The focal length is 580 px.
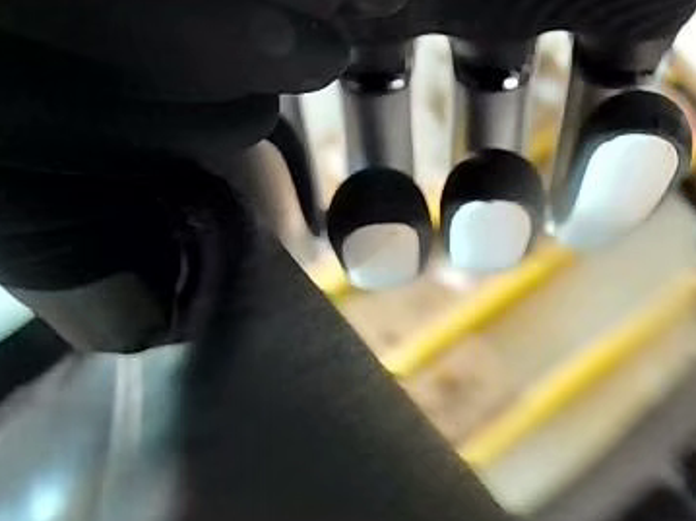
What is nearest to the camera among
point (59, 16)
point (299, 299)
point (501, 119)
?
point (59, 16)

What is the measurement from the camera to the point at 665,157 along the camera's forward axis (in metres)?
0.103

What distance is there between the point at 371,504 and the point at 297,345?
22mm

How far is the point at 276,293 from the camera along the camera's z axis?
2.86 inches

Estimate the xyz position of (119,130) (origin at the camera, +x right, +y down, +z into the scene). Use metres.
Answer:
(-0.024, -0.014, 0.064)

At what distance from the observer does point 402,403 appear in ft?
0.221

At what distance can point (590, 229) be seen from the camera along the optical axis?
0.119 m

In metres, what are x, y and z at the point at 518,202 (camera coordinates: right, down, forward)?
(0.034, -0.011, 0.112)

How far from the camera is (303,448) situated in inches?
2.41

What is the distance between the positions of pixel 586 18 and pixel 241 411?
0.237 feet

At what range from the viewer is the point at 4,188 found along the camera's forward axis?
6.4 centimetres

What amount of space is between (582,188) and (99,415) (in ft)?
0.349

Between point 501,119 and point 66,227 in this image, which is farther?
point 501,119

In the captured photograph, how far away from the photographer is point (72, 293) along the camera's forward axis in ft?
0.247

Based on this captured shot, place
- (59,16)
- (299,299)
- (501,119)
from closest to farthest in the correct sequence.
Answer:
(59,16)
(299,299)
(501,119)

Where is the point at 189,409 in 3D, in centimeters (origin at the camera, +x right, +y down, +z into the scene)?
(-1.8, 1.7, 6.9)

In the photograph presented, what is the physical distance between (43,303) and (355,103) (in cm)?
6.8

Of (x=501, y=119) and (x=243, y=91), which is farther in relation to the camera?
(x=501, y=119)

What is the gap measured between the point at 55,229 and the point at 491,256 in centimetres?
8.2

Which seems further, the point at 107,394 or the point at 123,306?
the point at 107,394

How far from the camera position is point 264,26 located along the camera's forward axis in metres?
0.061

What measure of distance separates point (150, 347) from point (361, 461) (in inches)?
1.42

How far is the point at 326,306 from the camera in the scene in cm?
7.4
